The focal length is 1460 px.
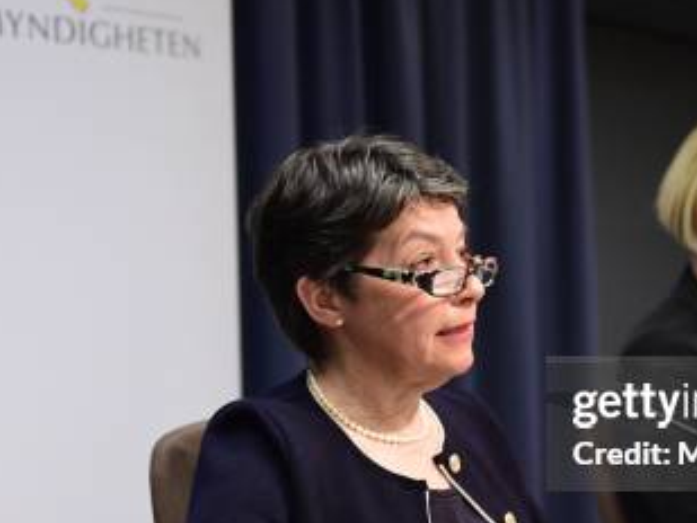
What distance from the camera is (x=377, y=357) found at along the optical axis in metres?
1.76

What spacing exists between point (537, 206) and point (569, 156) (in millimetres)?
163

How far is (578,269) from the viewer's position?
376 centimetres

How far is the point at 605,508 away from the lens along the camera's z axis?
7.69ft

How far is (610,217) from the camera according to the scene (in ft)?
16.3

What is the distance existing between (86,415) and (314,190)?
3.11 ft

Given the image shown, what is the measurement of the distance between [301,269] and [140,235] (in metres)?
0.93

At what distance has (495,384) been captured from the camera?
11.5 ft

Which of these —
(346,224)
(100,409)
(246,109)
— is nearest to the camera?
(346,224)

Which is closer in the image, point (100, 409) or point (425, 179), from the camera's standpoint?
point (425, 179)

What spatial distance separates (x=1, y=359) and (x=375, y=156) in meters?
0.92

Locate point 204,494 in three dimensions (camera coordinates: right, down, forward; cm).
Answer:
(-16, 25, 159)

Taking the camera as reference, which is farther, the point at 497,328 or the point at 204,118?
the point at 497,328

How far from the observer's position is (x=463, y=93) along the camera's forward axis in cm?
348

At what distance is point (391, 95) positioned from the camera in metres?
3.32

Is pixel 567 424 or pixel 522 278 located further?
pixel 522 278

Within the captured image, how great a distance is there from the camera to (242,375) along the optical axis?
9.81 ft

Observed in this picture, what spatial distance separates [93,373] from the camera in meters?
2.54

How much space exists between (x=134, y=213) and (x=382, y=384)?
99 centimetres

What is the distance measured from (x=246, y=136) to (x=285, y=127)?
3.4 inches

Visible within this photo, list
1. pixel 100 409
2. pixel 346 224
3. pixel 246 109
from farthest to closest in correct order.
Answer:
pixel 246 109
pixel 100 409
pixel 346 224

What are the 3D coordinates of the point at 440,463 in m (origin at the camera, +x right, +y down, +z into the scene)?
(0.11, 0.25, 1.80)

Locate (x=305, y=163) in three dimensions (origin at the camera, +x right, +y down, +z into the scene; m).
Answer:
(-0.05, -0.12, 1.76)
